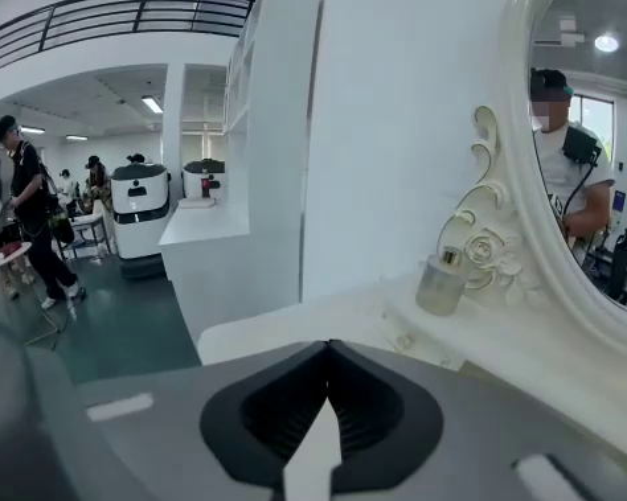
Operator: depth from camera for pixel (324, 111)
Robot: I'd say 77.6 cm.
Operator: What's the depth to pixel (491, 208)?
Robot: The camera is 26.9 cm from pixel (491, 208).
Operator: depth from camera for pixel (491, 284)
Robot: Pixel (491, 284) sits about 27.8 cm away.
